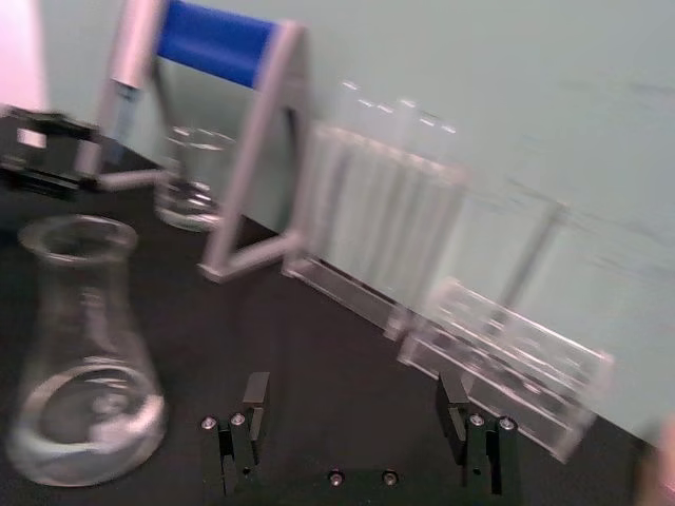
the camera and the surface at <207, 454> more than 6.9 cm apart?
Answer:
yep
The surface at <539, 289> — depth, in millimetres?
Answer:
408 mm from the camera.
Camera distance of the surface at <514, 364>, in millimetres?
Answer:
I'd say 425 mm.
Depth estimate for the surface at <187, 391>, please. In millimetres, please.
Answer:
It's roughly 318 mm from the lens.
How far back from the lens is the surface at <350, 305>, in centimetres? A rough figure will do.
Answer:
47 cm or so.
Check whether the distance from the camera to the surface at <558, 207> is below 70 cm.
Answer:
yep
